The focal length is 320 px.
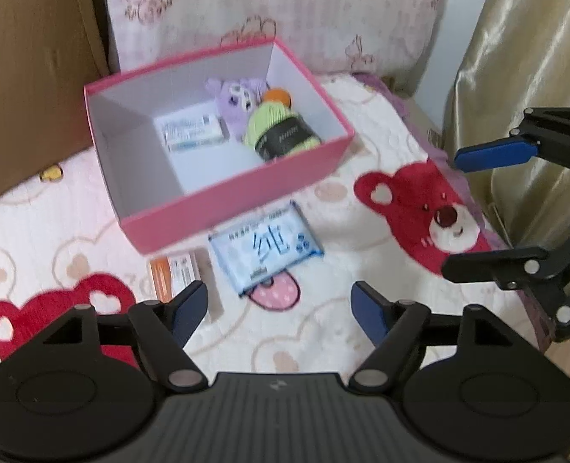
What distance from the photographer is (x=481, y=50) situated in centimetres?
52.4

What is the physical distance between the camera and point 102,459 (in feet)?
0.122

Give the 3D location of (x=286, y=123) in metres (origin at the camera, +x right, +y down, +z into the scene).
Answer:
(0.002, -0.140, 0.397)

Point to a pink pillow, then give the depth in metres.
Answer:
(273, 3), 0.369 metres

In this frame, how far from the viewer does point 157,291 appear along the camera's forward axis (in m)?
0.339

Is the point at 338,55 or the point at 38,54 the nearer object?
the point at 38,54

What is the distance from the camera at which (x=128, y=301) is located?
0.349 meters

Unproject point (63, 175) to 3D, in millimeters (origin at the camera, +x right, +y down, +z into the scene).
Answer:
(-324, -79, 377)

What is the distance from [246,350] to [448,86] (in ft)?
3.088

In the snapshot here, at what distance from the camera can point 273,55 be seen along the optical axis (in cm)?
43.8

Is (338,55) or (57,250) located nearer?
(57,250)

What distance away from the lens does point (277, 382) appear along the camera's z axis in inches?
2.46

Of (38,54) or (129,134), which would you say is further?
(129,134)

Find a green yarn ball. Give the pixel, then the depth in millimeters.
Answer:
(282, 132), 394 millimeters

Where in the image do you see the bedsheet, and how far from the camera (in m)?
[400,189], 0.481 m

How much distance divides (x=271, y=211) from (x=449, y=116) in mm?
610

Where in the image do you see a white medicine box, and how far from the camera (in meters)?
(193, 132), 0.422 meters

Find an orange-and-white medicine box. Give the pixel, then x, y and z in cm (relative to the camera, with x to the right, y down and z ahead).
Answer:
(180, 276), at (-12.0, 5.2, 35.0)

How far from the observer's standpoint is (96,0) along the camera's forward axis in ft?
0.896

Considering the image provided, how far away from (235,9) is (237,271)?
35.2cm

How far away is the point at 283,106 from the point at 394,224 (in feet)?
0.768

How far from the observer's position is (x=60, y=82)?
0.972 ft

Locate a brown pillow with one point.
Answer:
(11,79)
